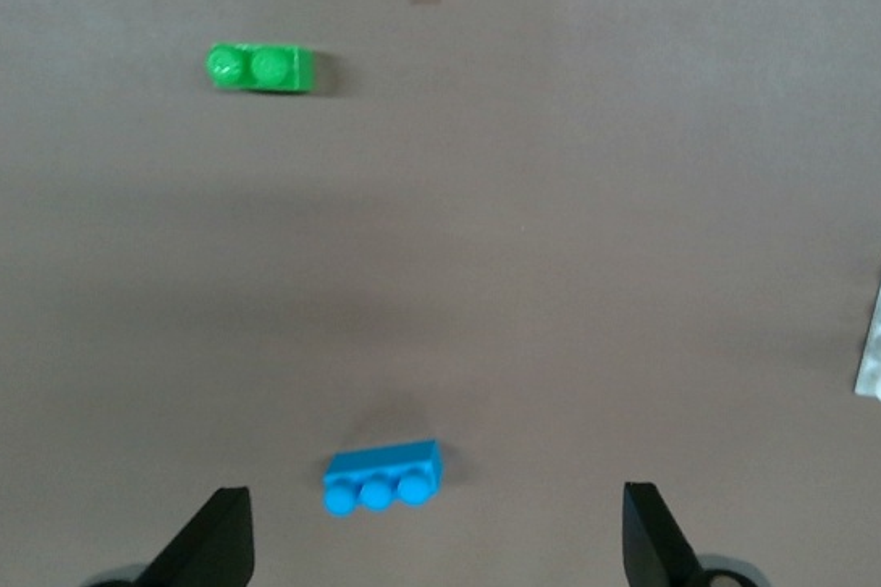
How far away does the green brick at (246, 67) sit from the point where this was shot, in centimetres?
43.9 centimetres.
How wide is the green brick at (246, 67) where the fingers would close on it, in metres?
0.031 metres.
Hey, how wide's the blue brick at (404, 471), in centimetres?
5.1 centimetres.
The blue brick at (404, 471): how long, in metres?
0.097 metres.
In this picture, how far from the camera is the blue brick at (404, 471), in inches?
20.6 inches.
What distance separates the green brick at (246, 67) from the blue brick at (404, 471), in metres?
0.340 metres.
